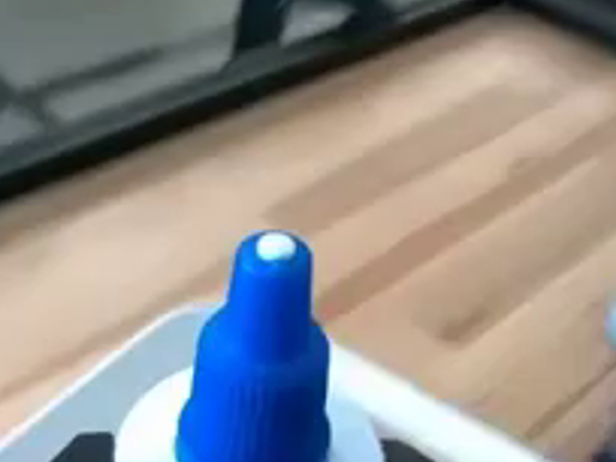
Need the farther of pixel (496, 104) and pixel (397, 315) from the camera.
pixel (496, 104)

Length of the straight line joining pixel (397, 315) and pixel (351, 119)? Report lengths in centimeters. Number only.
16.9

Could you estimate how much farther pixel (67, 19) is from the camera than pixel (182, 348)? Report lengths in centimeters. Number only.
241.5

